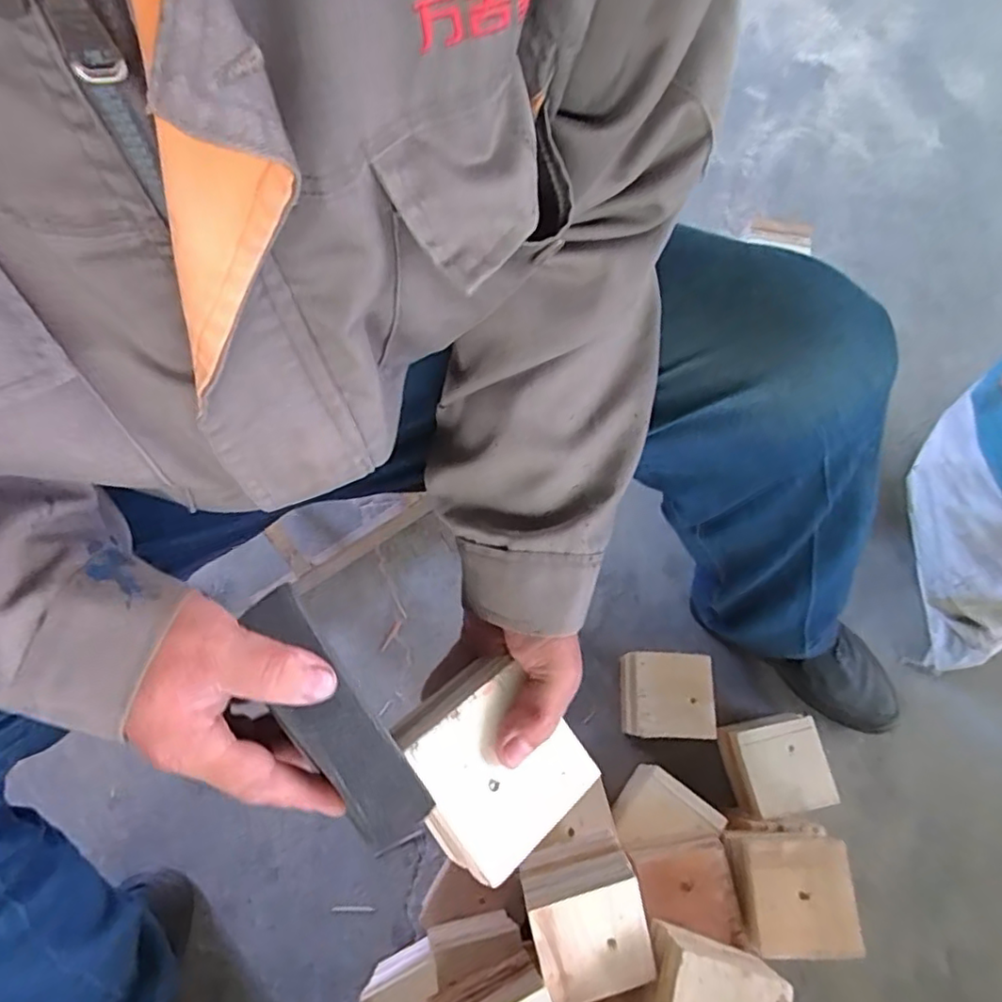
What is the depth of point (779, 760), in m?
0.675
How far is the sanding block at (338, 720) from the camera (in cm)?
31.7
